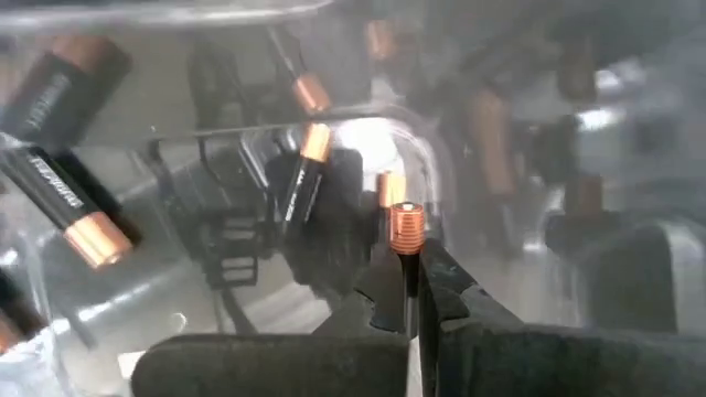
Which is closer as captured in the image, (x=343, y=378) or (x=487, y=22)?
(x=343, y=378)

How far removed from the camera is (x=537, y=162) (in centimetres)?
16.2

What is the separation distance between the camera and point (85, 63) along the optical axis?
135 mm

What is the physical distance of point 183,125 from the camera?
143 millimetres

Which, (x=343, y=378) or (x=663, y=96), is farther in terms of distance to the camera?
(x=663, y=96)

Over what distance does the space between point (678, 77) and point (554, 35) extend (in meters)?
0.065

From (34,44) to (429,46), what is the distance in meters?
0.155

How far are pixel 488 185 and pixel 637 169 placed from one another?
74mm

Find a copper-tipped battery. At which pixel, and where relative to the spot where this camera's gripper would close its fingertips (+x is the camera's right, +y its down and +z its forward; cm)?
(405, 232), offset (0.3, -0.9, -0.6)

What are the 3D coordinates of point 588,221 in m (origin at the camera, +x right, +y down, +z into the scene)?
(0.109, 0.010, 0.167)

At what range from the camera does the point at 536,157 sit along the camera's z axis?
0.532 feet

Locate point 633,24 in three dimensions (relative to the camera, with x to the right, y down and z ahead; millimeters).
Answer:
(126, -81, 161)

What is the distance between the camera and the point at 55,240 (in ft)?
0.447

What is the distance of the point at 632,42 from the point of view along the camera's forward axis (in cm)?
16.1

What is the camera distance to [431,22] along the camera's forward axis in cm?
15.3

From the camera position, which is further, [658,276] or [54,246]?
[658,276]

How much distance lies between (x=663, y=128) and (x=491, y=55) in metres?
0.092

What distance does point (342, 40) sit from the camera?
149 mm
